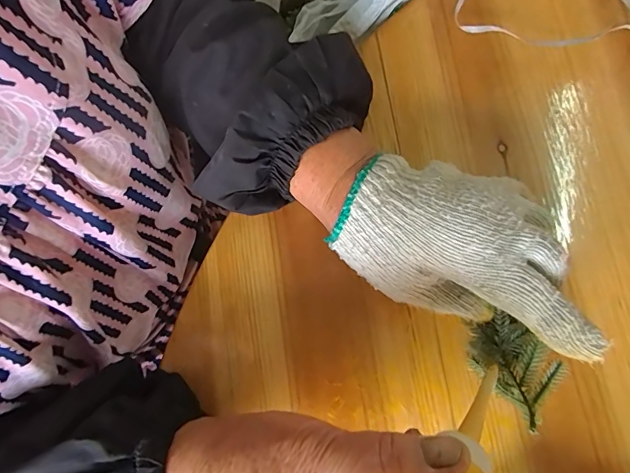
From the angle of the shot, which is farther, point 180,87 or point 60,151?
point 180,87

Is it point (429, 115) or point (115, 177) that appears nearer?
point (115, 177)

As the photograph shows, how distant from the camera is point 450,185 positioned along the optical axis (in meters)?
0.24

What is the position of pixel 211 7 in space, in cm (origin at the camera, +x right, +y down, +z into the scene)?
(-6.8, -14.9, 27.4)

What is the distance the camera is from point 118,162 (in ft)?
0.83

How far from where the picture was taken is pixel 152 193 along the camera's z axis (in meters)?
0.29

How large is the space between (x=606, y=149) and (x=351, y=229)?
0.22m

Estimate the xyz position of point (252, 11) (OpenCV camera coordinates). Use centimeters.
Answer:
(-4.3, -15.4, 28.8)

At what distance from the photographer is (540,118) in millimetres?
326

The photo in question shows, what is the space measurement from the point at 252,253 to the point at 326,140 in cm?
9.9

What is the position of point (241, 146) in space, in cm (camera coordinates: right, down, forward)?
(-4.2, -5.2, 24.4)

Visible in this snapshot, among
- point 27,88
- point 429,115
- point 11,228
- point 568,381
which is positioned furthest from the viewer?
point 429,115

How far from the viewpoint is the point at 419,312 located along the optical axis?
29.4cm

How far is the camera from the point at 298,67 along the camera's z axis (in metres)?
0.27

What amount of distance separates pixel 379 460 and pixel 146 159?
0.22 meters

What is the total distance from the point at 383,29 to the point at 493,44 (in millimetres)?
89

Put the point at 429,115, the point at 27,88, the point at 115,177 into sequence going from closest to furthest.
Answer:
the point at 27,88, the point at 115,177, the point at 429,115

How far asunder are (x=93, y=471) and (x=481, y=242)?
0.23 meters

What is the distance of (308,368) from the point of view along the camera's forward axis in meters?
0.29

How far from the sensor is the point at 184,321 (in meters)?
0.30

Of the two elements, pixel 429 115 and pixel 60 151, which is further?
pixel 429 115

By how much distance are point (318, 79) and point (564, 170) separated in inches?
7.91

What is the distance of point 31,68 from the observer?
187 mm
